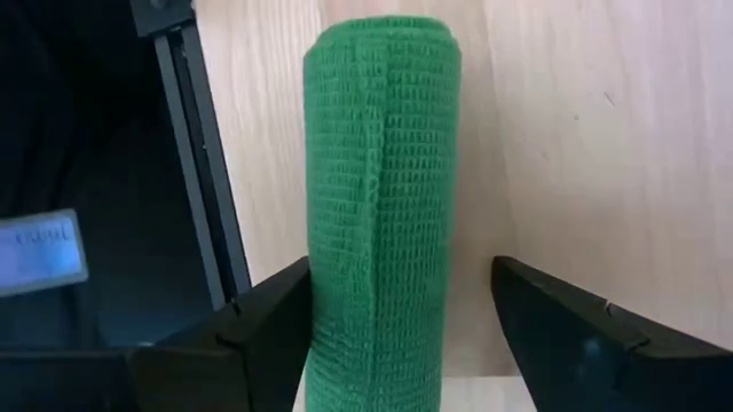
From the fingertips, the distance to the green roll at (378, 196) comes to 4.1 centimetres.
